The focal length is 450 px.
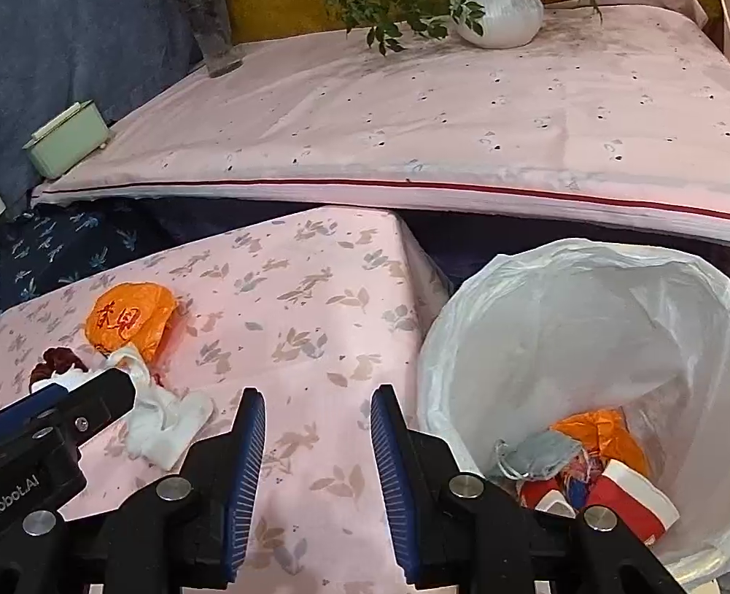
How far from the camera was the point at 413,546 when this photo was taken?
0.066 meters

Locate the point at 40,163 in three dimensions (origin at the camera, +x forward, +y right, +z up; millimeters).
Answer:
(773, -704, 297)

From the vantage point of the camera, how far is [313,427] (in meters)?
0.285

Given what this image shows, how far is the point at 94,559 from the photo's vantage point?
0.057 metres

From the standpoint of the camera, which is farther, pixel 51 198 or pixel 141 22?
pixel 141 22

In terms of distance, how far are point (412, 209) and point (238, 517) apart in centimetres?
38.7

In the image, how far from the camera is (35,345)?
45.1cm

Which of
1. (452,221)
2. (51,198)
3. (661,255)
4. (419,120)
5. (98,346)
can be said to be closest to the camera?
(661,255)

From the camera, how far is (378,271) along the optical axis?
381mm

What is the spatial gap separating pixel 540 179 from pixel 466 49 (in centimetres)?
44.1

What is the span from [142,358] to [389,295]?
21.6 cm

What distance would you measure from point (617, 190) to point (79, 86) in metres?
1.190

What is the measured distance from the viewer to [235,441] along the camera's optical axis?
95 millimetres

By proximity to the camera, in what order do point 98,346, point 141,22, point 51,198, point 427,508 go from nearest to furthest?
1. point 427,508
2. point 98,346
3. point 51,198
4. point 141,22

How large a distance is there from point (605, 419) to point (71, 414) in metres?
0.428

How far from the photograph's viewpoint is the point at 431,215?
462 millimetres

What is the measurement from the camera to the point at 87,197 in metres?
0.731

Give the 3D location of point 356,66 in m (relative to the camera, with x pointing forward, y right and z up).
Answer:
(0.722, -0.006, 0.404)

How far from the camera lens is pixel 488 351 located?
322 mm

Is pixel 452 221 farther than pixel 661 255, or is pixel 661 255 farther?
pixel 452 221

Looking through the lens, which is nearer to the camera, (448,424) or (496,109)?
(448,424)

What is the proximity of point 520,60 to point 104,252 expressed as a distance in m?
0.818

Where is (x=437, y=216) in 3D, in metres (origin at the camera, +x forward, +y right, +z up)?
(0.459, 0.075, 0.083)
